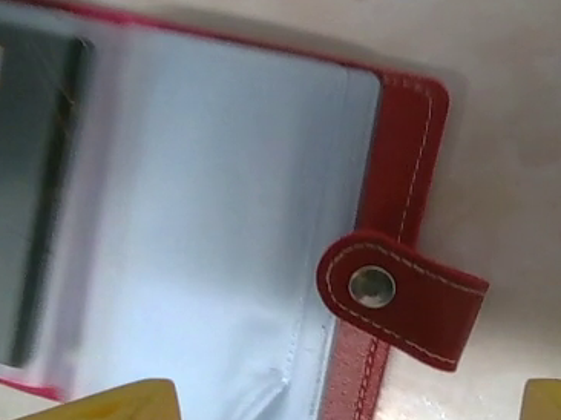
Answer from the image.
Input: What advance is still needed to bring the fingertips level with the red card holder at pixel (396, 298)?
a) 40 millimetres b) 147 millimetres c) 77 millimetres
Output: a)
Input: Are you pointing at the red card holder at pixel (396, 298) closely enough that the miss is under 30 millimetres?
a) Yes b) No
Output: a)
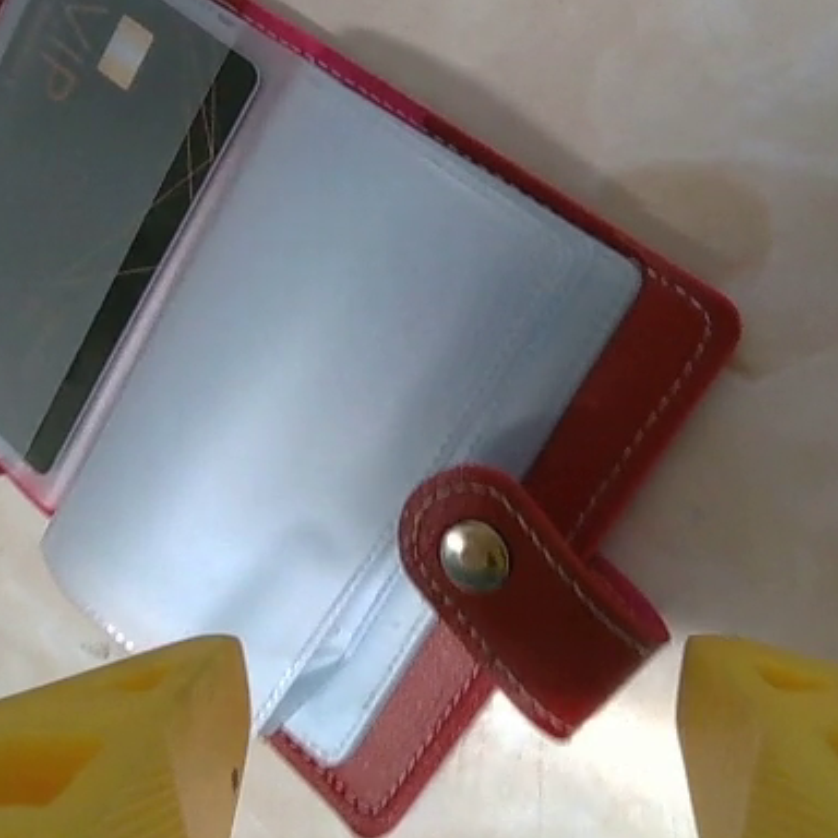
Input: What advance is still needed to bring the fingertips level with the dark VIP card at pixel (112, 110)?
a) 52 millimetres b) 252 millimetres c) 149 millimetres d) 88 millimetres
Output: d)
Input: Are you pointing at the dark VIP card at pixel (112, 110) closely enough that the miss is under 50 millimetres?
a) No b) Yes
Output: a)
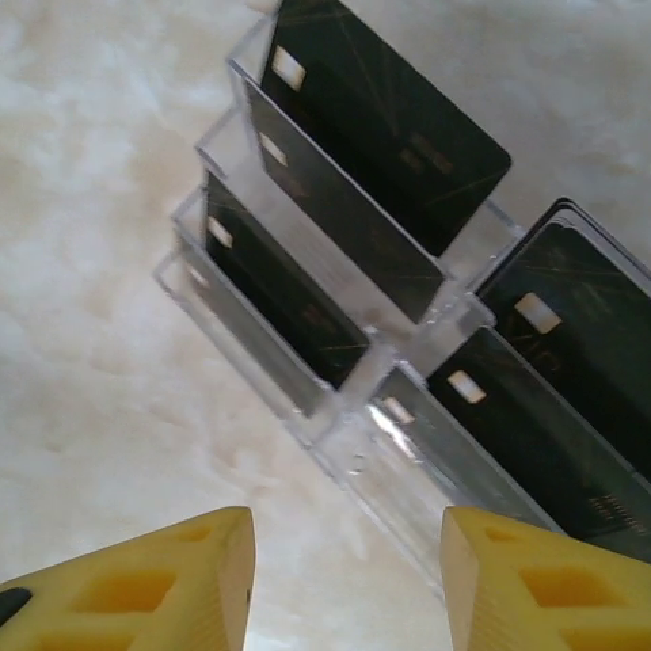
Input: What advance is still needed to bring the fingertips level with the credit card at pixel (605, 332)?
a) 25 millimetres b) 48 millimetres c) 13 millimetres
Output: b)
